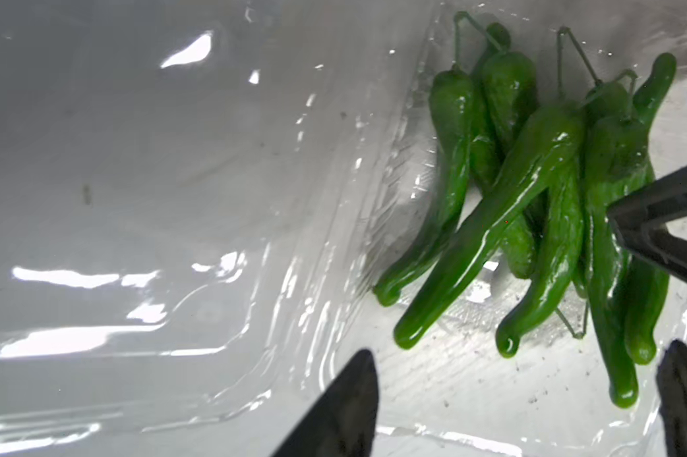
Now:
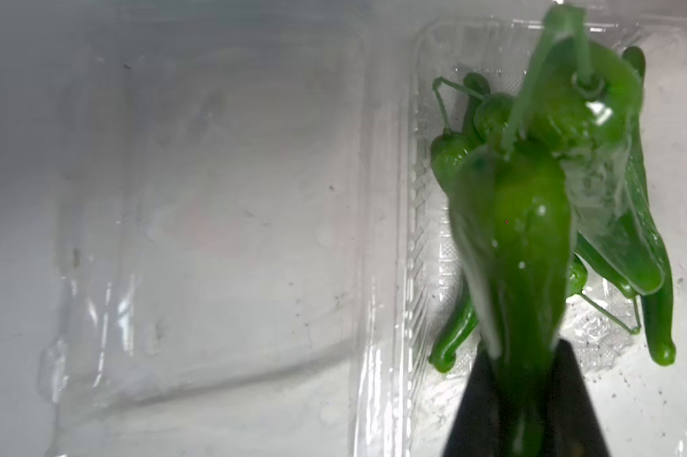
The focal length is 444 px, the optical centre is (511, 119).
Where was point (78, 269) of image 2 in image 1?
[92, 205]
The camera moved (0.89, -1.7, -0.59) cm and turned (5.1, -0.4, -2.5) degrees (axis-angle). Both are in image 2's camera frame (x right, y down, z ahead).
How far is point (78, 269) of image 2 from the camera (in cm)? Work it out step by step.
Same point in image 1: (92, 205)
Lens distortion: small, but non-square pixels can throw off triangulation
Depth ≈ 18.4 cm
